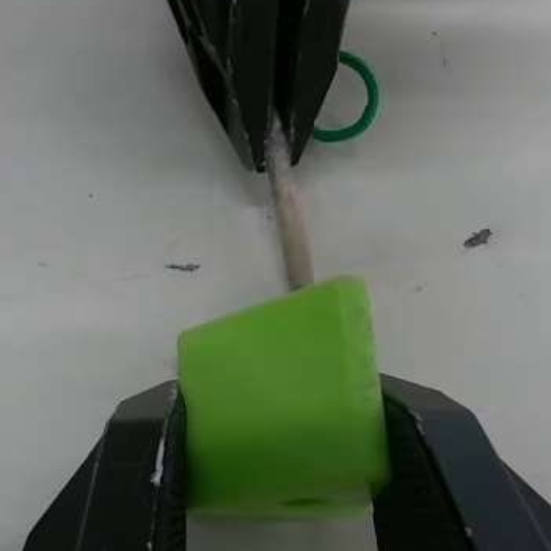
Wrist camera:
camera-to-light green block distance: 82 mm
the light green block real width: 27 mm
